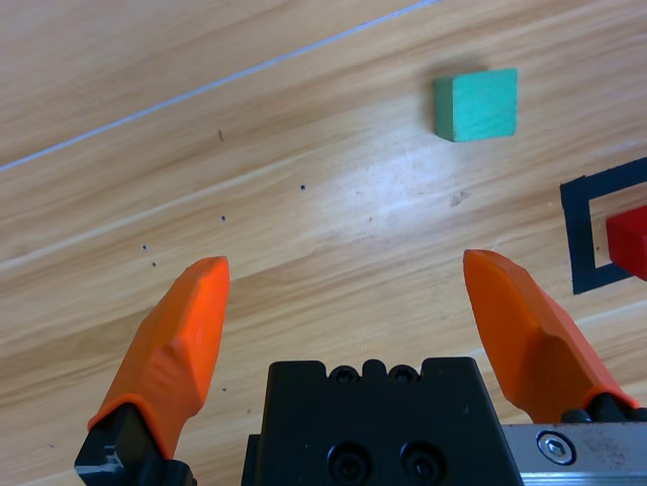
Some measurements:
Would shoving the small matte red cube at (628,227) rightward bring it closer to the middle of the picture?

no

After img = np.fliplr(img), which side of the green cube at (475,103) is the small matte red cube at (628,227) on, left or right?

left

